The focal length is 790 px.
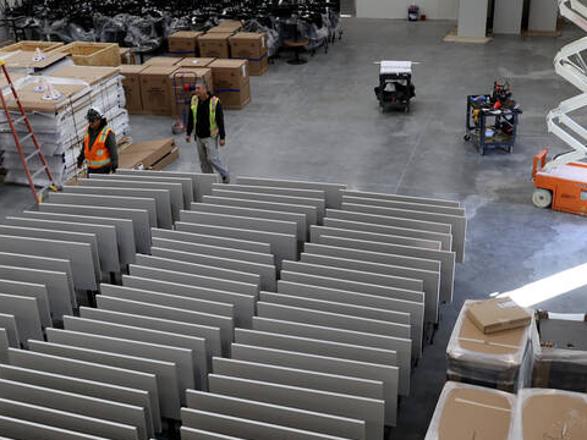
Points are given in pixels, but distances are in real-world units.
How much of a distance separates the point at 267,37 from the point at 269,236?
38.2ft

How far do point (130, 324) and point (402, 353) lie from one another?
2.22 m

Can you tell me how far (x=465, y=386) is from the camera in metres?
5.73

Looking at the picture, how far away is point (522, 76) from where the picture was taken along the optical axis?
17.0 metres

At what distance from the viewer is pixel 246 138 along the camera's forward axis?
45.5 ft

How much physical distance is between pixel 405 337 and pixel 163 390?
6.27ft

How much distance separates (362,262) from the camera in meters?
7.18

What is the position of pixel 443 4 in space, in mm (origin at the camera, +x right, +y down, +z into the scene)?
(4123, -5958, 22267)

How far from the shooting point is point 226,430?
5.20 metres

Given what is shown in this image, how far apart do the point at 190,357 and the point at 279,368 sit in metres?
0.72

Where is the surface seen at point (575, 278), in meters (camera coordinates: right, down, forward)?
(3.18, 0.67, 9.02)

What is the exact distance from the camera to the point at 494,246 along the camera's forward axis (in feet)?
32.1

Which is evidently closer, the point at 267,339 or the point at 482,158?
the point at 267,339

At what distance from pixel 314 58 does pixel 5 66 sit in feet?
26.4

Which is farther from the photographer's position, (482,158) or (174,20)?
(174,20)

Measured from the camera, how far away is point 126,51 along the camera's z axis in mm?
18193

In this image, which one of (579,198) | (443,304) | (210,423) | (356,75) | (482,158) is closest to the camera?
(210,423)

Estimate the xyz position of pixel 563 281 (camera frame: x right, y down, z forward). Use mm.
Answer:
(3009, 702, 8926)

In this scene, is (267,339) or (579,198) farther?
(579,198)

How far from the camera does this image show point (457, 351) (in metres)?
6.06

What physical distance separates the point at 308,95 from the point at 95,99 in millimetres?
4844

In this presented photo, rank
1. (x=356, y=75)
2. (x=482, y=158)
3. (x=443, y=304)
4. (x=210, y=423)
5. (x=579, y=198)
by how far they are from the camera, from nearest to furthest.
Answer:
(x=210, y=423), (x=443, y=304), (x=579, y=198), (x=482, y=158), (x=356, y=75)

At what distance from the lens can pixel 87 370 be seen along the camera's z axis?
18.9ft
